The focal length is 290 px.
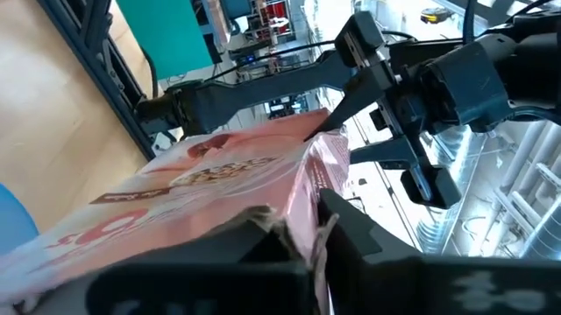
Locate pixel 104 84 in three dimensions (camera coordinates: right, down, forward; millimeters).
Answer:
(-258, -106, 417)

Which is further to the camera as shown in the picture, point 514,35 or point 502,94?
point 514,35

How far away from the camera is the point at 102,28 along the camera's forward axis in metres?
0.37

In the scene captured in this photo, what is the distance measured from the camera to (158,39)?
5.067 ft

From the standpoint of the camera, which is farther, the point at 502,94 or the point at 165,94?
the point at 165,94

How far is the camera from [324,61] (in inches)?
18.38

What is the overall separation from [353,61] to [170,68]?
1.58 metres

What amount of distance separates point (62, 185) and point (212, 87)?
0.787 ft

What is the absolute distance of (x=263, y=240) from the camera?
0.06m

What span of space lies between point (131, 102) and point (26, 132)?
197mm

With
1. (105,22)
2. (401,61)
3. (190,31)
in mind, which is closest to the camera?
(105,22)

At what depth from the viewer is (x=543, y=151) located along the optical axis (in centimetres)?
247.0

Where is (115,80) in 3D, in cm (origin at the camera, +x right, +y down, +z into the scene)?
(-24.9, -11.6, 42.8)

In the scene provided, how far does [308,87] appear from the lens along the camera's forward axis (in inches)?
18.62

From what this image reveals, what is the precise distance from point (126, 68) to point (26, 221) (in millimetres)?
333

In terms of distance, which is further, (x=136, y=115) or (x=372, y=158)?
(x=136, y=115)

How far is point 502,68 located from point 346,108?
0.417ft

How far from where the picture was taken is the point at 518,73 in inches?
8.59

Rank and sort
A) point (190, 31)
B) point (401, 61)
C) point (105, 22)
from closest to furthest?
point (105, 22) < point (401, 61) < point (190, 31)

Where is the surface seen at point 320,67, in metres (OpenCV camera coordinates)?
(0.069, -0.146, 0.467)

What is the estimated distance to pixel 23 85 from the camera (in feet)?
0.96

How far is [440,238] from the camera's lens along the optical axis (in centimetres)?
346.8

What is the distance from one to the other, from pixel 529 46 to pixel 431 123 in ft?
0.28
